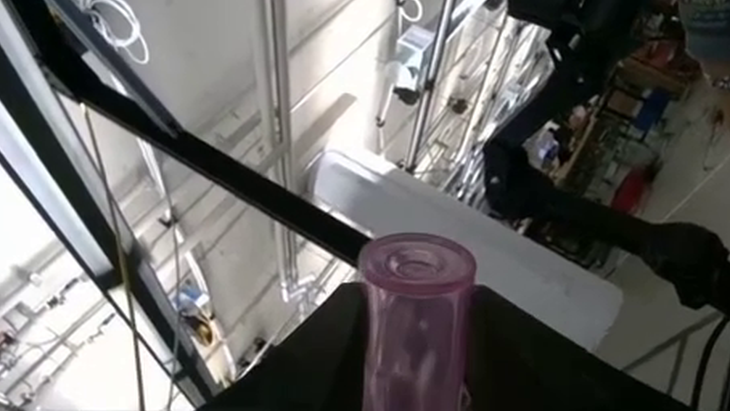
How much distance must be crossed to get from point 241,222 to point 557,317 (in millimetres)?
2457

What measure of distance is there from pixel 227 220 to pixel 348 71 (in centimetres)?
148.4

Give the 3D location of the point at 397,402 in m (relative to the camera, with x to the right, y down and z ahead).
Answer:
(0.007, 0.040, 0.104)

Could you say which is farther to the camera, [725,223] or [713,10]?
[725,223]

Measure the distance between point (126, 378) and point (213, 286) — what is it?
0.890m

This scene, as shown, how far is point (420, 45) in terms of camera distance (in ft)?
15.092

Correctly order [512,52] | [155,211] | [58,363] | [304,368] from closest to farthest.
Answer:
[304,368], [58,363], [155,211], [512,52]

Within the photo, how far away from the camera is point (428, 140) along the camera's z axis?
537.4 cm

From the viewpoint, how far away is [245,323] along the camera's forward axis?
4635 millimetres

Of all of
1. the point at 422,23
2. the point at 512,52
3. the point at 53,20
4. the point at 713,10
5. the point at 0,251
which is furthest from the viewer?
the point at 512,52

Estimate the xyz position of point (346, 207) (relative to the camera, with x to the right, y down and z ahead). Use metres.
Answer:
(-0.148, 0.021, 4.182)

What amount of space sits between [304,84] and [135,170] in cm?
132.5

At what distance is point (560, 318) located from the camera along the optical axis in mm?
3829

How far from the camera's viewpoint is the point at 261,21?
115.88 inches

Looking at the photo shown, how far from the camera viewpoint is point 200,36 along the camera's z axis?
8.688ft

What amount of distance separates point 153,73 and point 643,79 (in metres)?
4.869

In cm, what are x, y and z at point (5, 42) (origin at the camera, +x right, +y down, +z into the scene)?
(-78.1, -35.4, 113.2)

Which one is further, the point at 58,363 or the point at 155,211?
the point at 155,211

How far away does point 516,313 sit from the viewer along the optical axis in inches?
3.48

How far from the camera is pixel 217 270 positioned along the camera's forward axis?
3.923 metres

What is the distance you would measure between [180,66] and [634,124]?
4536 millimetres

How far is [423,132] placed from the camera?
514.9cm
